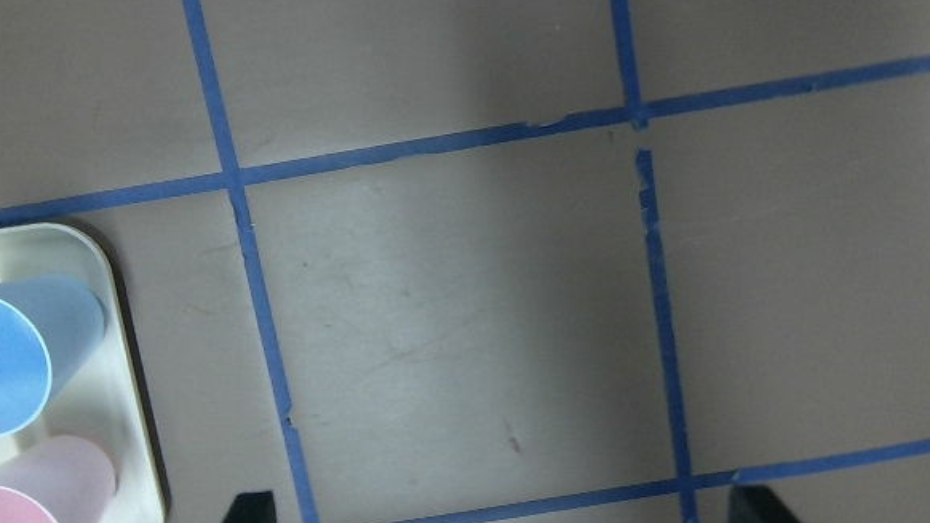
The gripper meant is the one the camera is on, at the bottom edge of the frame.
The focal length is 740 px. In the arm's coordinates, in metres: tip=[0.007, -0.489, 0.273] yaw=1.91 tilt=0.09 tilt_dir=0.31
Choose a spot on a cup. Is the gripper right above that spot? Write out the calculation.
Cup: pixel (5, 343)
Spot straight below the gripper: (463, 241)
Offset right in the image ~ -0.242 m
Offset up in the image ~ -0.043 m
Image right, in the arm's axes = (cos(yaw), sin(yaw)) = (cos(1.91), sin(1.91)) = (-0.333, 0.943)
Image up, in the arm's axes = (-sin(yaw), cos(yaw)) = (-0.943, -0.333)
Move = offset right * image right + offset up * image up = -0.242 * (-0.333, 0.943) + (-0.043) * (-0.943, -0.333) = (0.121, -0.214) m
Target = tip + move = (0.007, -0.489) + (0.121, -0.214) = (0.128, -0.703) m
Length of the move = sqrt(0.121**2 + (-0.214)**2) = 0.246 m
Lined up (within 0.02 m)? 0.246 >= 0.02, so no
